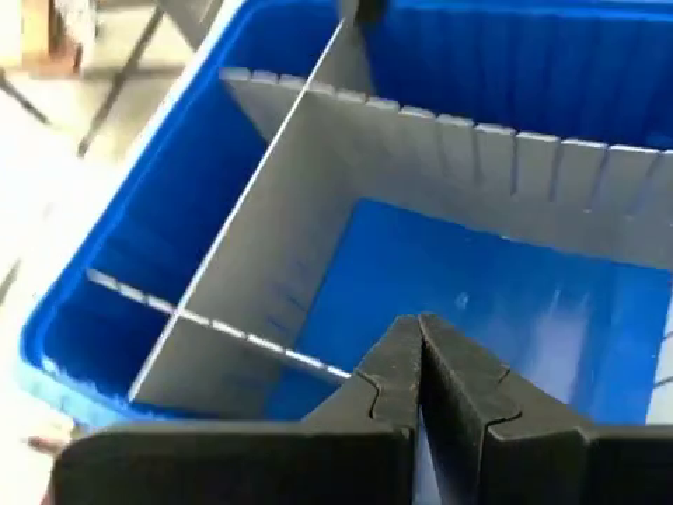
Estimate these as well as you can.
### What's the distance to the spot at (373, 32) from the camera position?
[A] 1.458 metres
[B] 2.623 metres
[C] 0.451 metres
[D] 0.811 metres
[C] 0.451 metres

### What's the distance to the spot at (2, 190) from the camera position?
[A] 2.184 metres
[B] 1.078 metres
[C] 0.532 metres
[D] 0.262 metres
[A] 2.184 metres

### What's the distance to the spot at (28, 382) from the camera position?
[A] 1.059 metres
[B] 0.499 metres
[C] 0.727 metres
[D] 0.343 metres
[D] 0.343 metres

